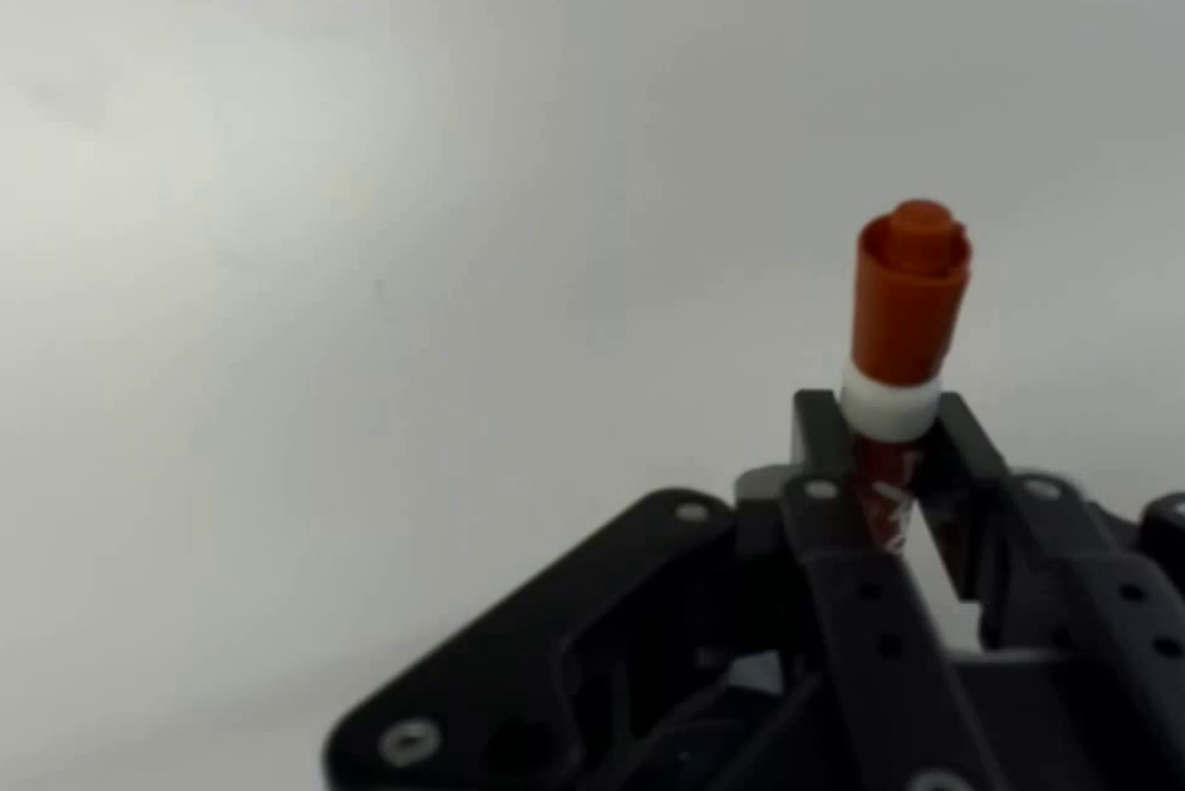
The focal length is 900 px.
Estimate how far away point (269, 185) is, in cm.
28.3
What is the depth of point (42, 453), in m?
0.271
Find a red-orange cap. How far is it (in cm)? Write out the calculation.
Location: (915, 251)
Edges: (906, 385), (917, 199)
Apparent span = √((917 − 906)² + (385 − 199)²) = 186 px
Real span ≈ 3.0 cm
Depth = focal length × real span ÷ apparent span = 900 × 3.0 ÷ 186 = 14.5 cm
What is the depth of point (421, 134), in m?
0.292
